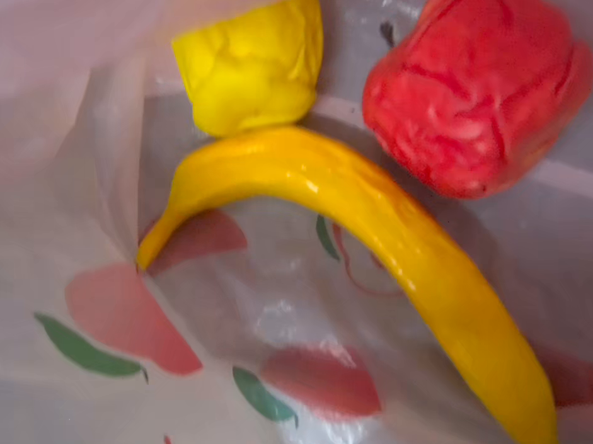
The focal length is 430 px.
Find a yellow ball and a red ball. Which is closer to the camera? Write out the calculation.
Yellow ball: at (253, 67), depth ≈ 17.2 cm
Red ball: at (475, 85), depth ≈ 13.7 cm
Comparison: 13.7 < 17.2
Closer: red ball
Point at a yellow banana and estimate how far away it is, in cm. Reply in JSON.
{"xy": [371, 224], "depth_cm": 16.7}
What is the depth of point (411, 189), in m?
0.19
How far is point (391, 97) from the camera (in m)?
0.15
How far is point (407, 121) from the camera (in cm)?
15.2
